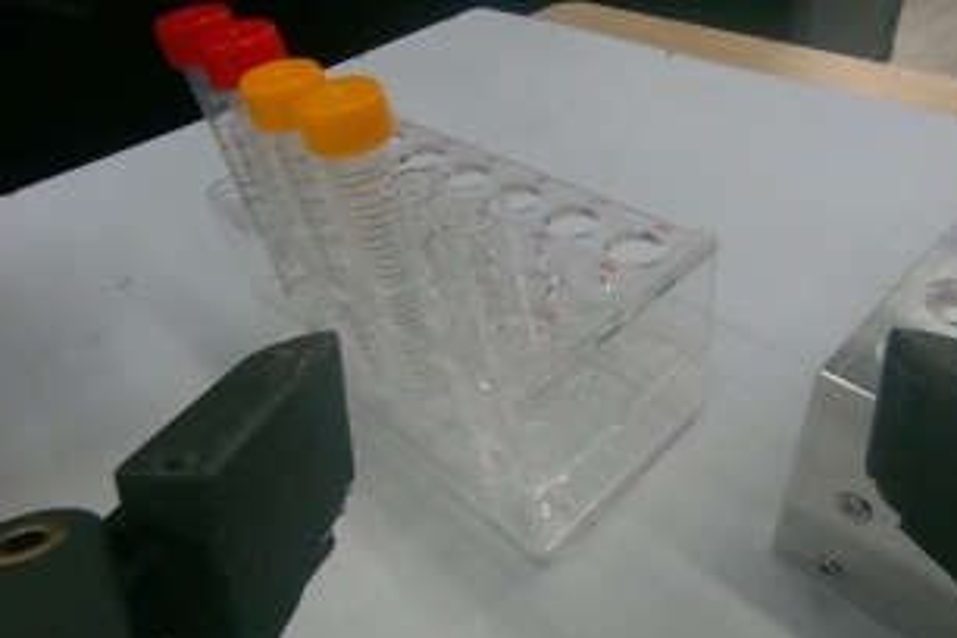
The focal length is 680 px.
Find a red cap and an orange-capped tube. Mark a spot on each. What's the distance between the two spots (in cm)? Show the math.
Red cap: pixel (242, 45), depth ≈ 17.2 cm
Orange-capped tube: pixel (345, 111), depth ≈ 14.9 cm
Offset across the image ≈ 4.3 cm
Depth offset = 17.2 − 14.9 = 2.3 cm
Straight-line distance = √(offset across the image² + depth offset²) = √(4.3² + 2.3²) = 4.9 cm
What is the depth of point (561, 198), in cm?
21.1
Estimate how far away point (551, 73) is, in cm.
45.9
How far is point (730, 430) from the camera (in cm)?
23.1
